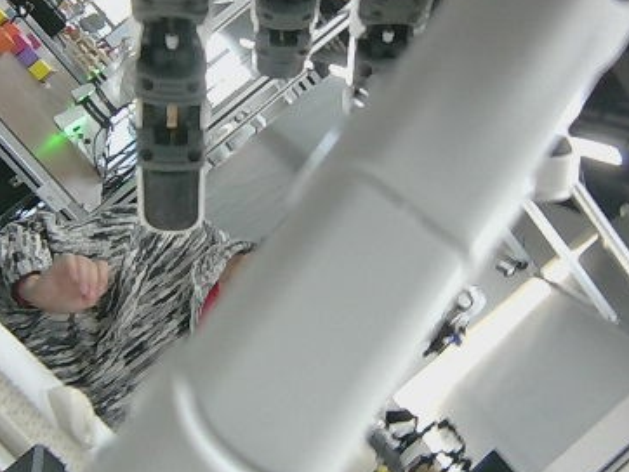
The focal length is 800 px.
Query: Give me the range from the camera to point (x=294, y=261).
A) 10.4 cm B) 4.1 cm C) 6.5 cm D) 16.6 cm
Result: C) 6.5 cm
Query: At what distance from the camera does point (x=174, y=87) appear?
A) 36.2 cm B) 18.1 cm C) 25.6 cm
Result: B) 18.1 cm
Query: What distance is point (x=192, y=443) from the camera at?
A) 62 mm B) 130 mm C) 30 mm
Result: A) 62 mm
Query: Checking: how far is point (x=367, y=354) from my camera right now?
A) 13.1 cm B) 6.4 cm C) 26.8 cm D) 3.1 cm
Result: B) 6.4 cm
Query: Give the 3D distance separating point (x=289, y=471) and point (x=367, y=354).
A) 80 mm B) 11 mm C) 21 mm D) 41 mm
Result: B) 11 mm
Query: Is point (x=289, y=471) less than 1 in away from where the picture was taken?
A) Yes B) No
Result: B) No
